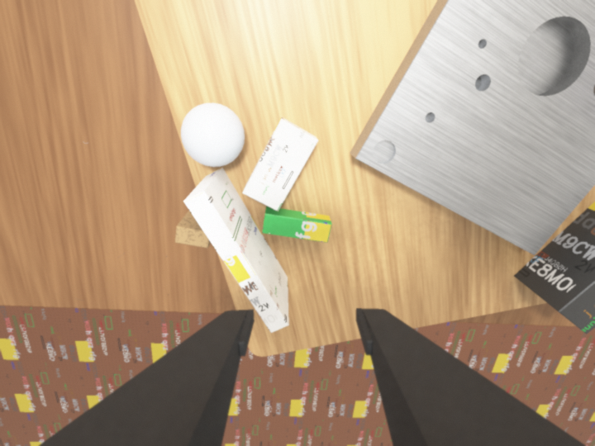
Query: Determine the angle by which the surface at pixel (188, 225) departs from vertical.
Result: 2 degrees
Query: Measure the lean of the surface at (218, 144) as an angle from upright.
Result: 69 degrees
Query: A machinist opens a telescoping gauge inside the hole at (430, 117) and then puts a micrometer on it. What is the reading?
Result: 0.3 inches
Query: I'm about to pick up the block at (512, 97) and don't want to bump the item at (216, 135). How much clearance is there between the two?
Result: 3.2 inches
